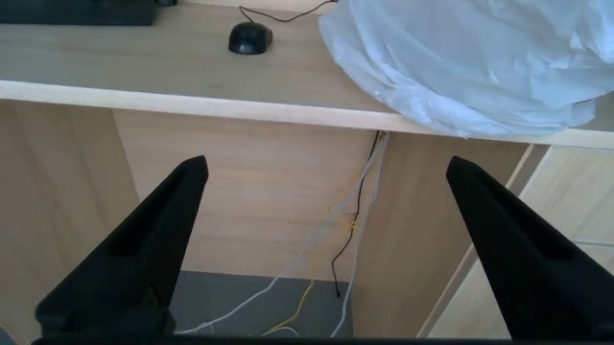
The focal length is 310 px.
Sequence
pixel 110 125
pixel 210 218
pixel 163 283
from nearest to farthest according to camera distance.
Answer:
pixel 163 283 → pixel 110 125 → pixel 210 218

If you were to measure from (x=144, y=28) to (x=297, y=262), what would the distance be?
0.85 meters

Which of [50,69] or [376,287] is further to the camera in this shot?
[376,287]

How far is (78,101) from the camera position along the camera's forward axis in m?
0.28

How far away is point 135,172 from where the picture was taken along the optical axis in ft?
2.96

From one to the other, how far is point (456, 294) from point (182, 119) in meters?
0.72

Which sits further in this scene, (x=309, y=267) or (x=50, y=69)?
(x=309, y=267)

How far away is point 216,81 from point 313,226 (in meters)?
0.75

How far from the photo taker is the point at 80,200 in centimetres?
70.6

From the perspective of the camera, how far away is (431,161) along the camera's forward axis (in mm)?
538

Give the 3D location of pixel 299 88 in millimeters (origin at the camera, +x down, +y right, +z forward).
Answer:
(-93, -8, 316)

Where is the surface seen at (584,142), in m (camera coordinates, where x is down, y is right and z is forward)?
(-0.038, 0.275, 0.305)

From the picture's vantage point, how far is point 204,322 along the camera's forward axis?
1030 mm

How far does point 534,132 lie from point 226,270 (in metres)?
1.12

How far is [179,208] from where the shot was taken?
0.328 ft

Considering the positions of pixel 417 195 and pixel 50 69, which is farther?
pixel 417 195

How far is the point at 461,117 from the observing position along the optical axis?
0.24m

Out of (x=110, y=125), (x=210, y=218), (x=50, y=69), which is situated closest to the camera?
(x=50, y=69)

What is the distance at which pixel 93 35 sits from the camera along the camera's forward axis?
41.6 centimetres

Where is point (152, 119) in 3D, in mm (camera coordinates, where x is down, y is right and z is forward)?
(-157, -404, 798)

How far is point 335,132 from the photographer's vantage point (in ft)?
2.64

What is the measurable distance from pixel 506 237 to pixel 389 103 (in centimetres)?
19.1

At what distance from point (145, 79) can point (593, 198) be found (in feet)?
1.69
